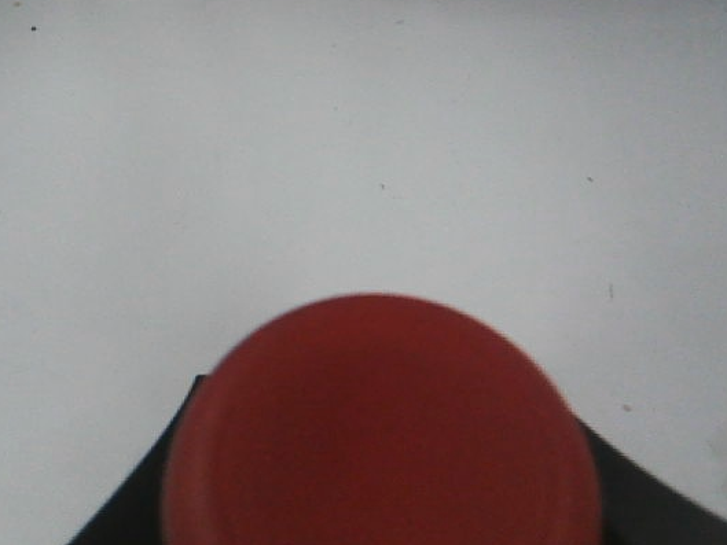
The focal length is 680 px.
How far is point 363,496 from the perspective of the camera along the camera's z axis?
0.241 feet

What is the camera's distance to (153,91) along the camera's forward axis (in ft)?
0.696

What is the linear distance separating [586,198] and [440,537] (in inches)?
5.10

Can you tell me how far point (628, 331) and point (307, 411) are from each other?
10.9 cm

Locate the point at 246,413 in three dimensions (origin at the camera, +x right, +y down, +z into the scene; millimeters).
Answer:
(-14, 17, 80)

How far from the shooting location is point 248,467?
0.075m

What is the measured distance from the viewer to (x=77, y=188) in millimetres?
192

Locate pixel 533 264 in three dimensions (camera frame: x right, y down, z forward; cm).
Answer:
(4.3, -0.2, 17.1)

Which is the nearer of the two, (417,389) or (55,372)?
(417,389)

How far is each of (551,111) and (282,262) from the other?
9.1cm

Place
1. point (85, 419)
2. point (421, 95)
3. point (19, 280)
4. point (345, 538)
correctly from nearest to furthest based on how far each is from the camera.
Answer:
point (345, 538), point (85, 419), point (19, 280), point (421, 95)

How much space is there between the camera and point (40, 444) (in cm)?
15.7

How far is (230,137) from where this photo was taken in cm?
19.9

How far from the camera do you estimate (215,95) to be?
0.688ft

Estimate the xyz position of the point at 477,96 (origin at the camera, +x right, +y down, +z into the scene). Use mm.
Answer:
(34, -53, 201)

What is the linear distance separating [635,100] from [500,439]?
0.152 metres

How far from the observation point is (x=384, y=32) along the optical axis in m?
0.219

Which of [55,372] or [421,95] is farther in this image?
[421,95]

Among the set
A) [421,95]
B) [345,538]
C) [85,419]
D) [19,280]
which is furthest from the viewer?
[421,95]

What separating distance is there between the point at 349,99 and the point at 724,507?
0.143m

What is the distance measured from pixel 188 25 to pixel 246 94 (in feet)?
0.131

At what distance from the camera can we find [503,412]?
8.1 centimetres

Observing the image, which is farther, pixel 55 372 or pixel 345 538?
pixel 55 372
